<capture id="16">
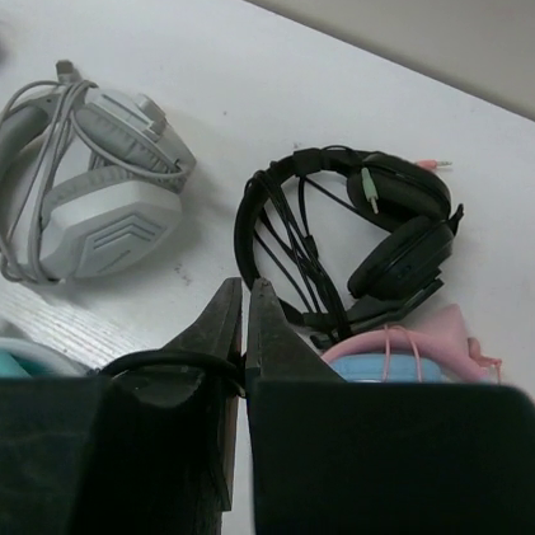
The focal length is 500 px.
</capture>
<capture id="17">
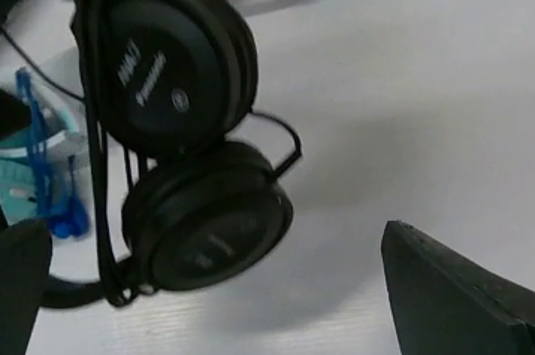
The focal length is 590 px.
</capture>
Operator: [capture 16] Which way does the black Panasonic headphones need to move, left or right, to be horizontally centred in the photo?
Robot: left
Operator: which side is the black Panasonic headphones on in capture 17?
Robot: left
